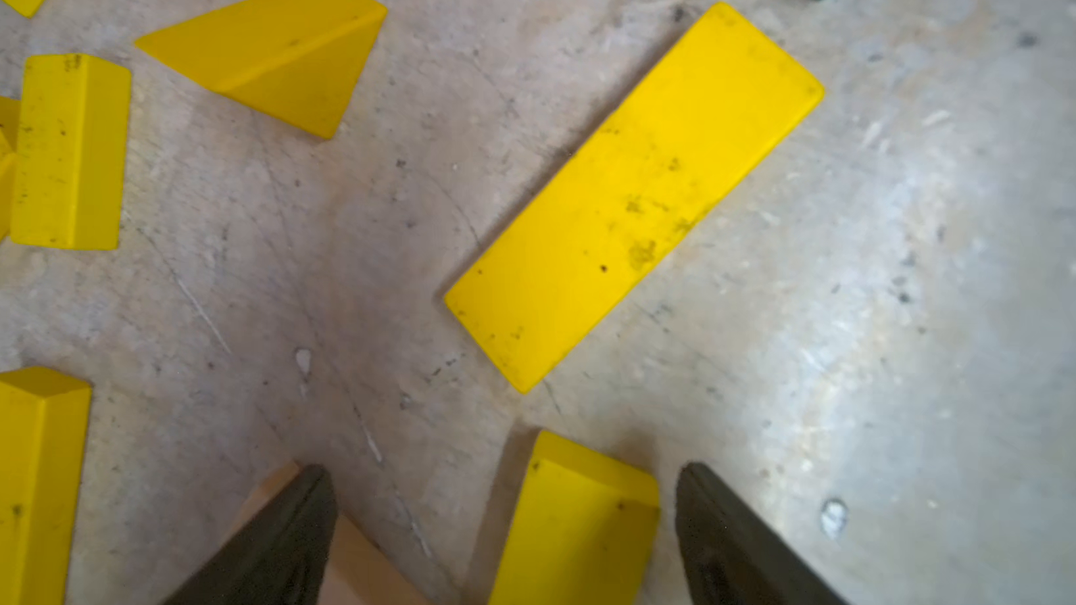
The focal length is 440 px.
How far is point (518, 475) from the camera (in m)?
0.117
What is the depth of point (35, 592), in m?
0.147
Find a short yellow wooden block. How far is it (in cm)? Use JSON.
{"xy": [579, 531], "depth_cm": 9.9}
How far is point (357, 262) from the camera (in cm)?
13.1
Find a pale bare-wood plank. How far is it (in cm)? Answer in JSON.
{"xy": [354, 572], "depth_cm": 11.7}
